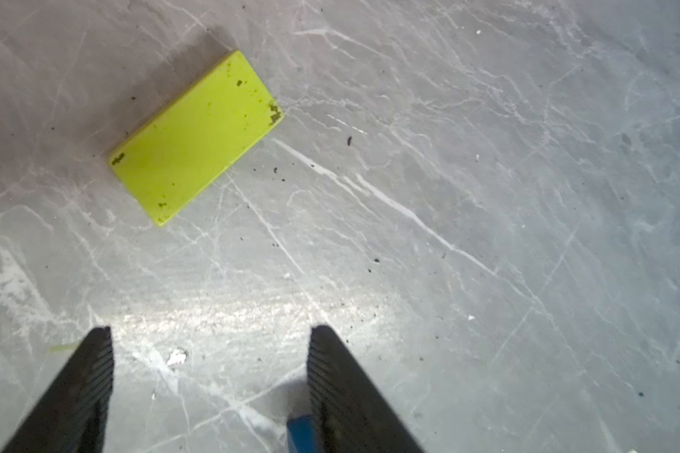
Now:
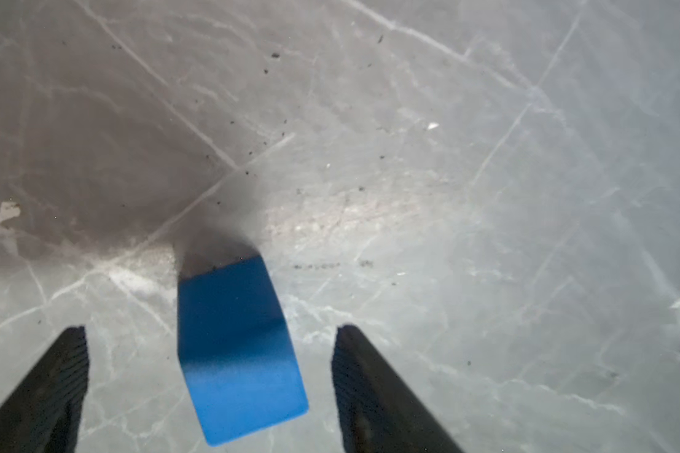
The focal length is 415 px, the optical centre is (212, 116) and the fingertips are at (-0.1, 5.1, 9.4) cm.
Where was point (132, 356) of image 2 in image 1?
out of view
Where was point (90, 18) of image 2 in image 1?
[262, 224]
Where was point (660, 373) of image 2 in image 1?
out of view
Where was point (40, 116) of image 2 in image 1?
[214, 288]
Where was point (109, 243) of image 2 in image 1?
[244, 388]
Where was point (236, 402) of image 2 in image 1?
out of view
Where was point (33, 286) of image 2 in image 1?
[182, 418]
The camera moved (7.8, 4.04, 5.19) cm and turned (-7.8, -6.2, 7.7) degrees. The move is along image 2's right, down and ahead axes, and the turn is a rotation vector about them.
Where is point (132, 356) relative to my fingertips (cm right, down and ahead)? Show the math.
In image 1: out of view, so can't triangulate
Depth ≈ 14.0 cm
Right of the camera ≈ -2.7 cm
Down from the camera ≈ 7.6 cm
Offset = (right, down, depth) - fingertips = (-2.7, 7.6, 14.0) - (-0.1, 5.1, 9.4) = (-2.6, 2.5, 4.6) cm
Between the fingers? no
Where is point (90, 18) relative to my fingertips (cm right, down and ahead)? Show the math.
In image 1: (262, 224)
Lens distortion: small
Corrected for the turn = (262, 224) rotated by (7.8, 6.2, -7.7) degrees = (317, 157)
Disparity in x = 317 - 90 = 227 px
Pixels from centre = 317 - 212 = 105 px
Depth = (focal length × move right - pixels from centre × move ahead) / disparity = (415 × 7.8 - 105 × 5.19) / 227 = (3237 - 544.95) / 227 = 2692.05 / 227 = 11.9 cm
Right of the camera ≈ -3.5 cm
Down from the camera ≈ -2.6 cm
Offset = (right, down, depth) - fingertips = (-3.5, -2.6, 11.9) - (-0.1, 5.1, 9.4) = (-3.4, -7.7, 2.5) cm
Between the fingers? no
